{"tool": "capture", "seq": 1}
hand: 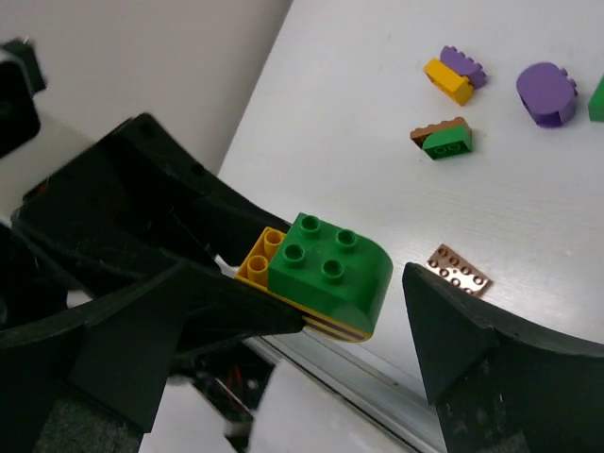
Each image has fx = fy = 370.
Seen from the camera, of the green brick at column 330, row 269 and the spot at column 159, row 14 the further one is the spot at column 159, row 14.
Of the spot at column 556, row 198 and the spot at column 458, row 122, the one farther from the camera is the spot at column 458, row 122.
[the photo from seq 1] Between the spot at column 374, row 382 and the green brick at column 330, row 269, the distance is 331 mm.
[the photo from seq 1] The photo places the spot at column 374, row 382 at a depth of 425 mm.
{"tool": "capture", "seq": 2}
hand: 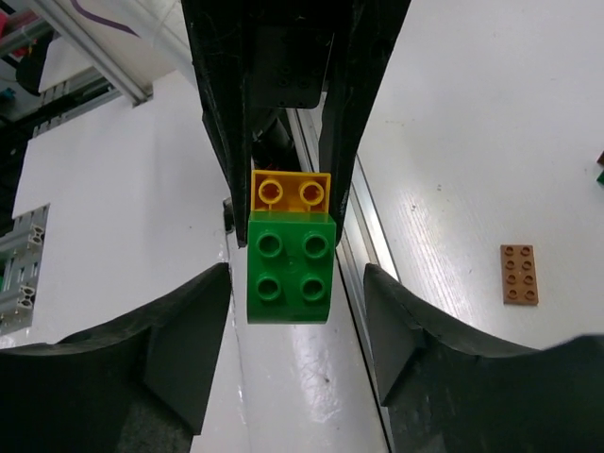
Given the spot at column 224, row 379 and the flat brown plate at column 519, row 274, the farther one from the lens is the spot at column 224, row 379.
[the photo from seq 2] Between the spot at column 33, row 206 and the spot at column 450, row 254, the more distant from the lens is the spot at column 33, row 206.
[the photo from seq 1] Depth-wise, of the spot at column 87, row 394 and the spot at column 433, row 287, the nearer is the spot at column 87, row 394.
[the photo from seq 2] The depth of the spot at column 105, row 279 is 579 mm.
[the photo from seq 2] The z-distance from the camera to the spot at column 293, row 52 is 167 mm.
